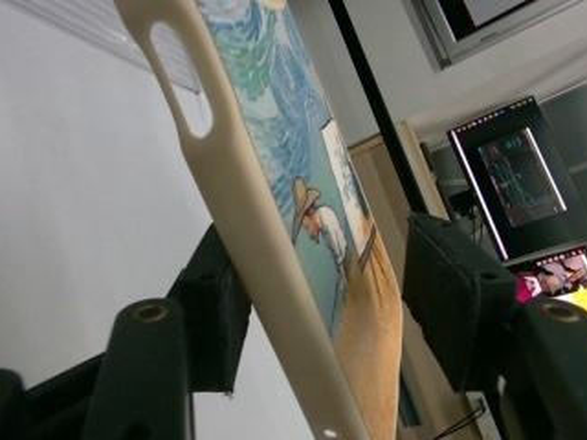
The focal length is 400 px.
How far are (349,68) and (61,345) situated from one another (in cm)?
149.9

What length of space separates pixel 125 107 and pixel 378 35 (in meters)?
1.384

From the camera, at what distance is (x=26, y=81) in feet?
0.695

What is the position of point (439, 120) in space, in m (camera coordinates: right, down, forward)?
(0.578, -0.396, 1.570)

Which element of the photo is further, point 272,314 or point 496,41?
point 496,41

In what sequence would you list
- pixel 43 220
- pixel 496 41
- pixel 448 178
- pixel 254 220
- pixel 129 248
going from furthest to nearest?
pixel 448 178
pixel 496 41
pixel 129 248
pixel 43 220
pixel 254 220

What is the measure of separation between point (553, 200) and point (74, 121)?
1.794 m

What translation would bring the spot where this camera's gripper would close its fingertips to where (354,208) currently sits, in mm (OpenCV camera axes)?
(10, -10, 17)

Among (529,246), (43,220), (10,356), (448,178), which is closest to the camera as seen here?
(10,356)

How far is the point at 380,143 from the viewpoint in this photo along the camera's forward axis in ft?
4.848

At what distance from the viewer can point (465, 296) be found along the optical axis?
0.243 feet

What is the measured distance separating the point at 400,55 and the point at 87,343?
1470 mm

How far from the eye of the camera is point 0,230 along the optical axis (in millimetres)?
172

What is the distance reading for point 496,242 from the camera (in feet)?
5.463

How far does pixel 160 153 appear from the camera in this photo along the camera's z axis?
29.2 cm

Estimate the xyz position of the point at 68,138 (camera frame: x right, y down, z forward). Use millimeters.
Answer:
(-126, -46, 223)

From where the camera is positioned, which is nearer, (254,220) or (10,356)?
(254,220)

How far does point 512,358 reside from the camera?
0.229 ft

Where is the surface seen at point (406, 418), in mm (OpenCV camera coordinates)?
(406, 716, 1424)

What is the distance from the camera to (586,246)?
1539 millimetres

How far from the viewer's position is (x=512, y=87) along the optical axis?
1.480m

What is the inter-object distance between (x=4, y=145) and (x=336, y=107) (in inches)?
56.03

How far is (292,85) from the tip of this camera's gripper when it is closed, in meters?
0.044

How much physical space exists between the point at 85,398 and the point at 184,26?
6.0cm

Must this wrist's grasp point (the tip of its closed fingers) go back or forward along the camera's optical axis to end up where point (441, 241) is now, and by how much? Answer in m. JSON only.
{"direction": "back", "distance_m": 0.025}

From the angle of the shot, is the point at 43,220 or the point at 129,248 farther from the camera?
the point at 129,248

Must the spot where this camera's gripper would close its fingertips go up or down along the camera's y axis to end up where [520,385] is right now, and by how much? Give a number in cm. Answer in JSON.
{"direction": "down", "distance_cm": 2.2}
